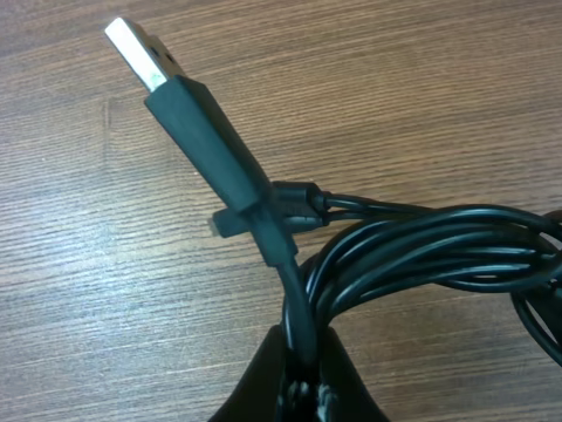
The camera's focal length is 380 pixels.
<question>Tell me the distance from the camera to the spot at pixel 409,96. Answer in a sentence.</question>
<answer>The spot at pixel 409,96 sits about 19.5 centimetres away.</answer>
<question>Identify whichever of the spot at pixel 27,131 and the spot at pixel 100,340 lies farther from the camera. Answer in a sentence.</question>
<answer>The spot at pixel 27,131 is more distant.</answer>
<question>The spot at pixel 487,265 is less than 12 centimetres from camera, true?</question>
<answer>Yes</answer>
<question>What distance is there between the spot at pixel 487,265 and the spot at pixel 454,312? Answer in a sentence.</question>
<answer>It comes to 9.5 centimetres.</answer>
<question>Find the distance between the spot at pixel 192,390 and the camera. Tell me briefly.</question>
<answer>Around 17.9 centimetres.</answer>
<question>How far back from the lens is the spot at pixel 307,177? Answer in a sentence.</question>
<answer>It's about 19.4 centimetres away.</answer>
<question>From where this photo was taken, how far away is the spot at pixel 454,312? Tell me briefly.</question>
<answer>16.9 centimetres, roughly.</answer>
